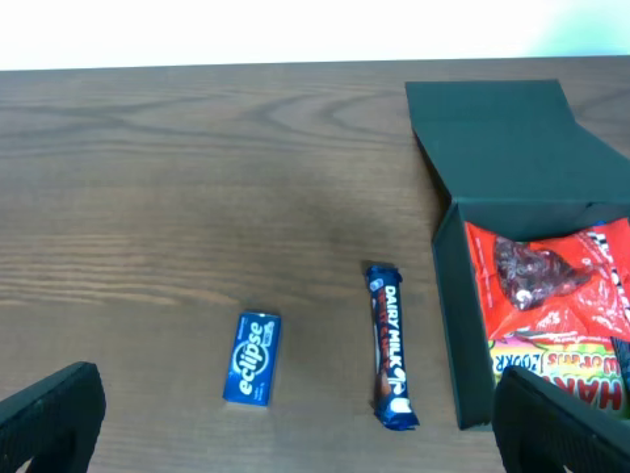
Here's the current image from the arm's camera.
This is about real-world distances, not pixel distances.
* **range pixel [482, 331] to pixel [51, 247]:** 43.5 cm
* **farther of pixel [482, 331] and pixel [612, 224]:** pixel [612, 224]
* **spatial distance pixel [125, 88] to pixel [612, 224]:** 59.0 cm
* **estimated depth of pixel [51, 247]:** 44.9 cm
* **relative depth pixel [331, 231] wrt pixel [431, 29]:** -10.9 cm
